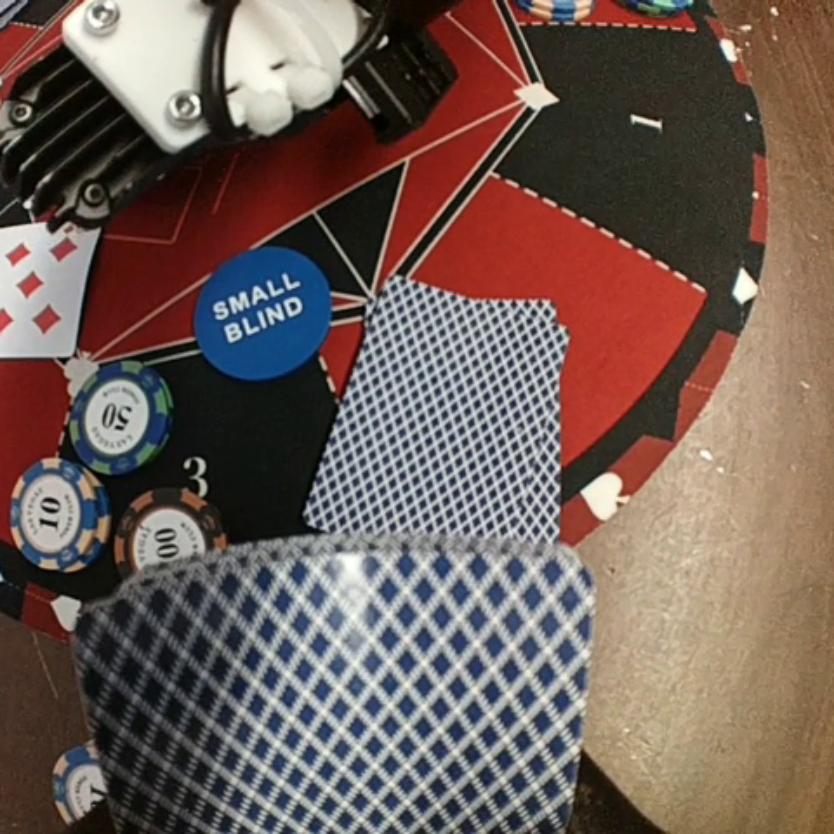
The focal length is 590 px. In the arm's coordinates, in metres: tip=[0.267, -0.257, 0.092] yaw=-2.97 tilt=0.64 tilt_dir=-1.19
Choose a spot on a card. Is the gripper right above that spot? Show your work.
Card: pixel (14, 296)
Spot straight below the gripper: (366, 738)
Gap right in the picture ≈ -0.159 m
Gap up in the picture ≈ 0.131 m
Picture right, in the arm's axes = (cos(yaw), sin(yaw)) = (cos(-2.97), sin(-2.97)) = (-0.985, -0.171)
Picture up, in the arm's axes = (-sin(yaw), cos(yaw)) = (0.171, -0.985)
Move = gap right × picture right + gap up × picture up = -0.159 × (-0.985, -0.171) + 0.131 × (0.171, -0.985) = (0.179, -0.102) m
Goal = tip + move = (0.267, -0.257) + (0.179, -0.102) = (0.446, -0.359) m
Length of the move = √(0.179² + (-0.102)²) = 0.206 m
Lined up (within 0.02 m)? 0.206 ≥ 0.02, so no
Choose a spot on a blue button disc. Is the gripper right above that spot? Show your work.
Blue button disc: pixel (264, 304)
Spot straight below the gripper: (366, 738)
Gap right in the picture ≈ -0.045 m
Gap up in the picture ≈ 0.113 m
Picture right, in the arm's axes = (cos(yaw), sin(yaw)) = (cos(-2.97), sin(-2.97)) = (-0.985, -0.171)
Picture up, in the arm's axes = (-sin(yaw), cos(yaw)) = (0.171, -0.985)
Move = gap right × picture right + gap up × picture up = -0.045 × (-0.985, -0.171) + 0.113 × (0.171, -0.985) = (0.064, -0.104) m
Goal = tip + move = (0.267, -0.257) + (0.064, -0.104) = (0.331, -0.361) m
Length of the move = √(0.064² + (-0.104)²) = 0.122 m
Lined up (within 0.02 m)? 0.122 ≥ 0.02, so no
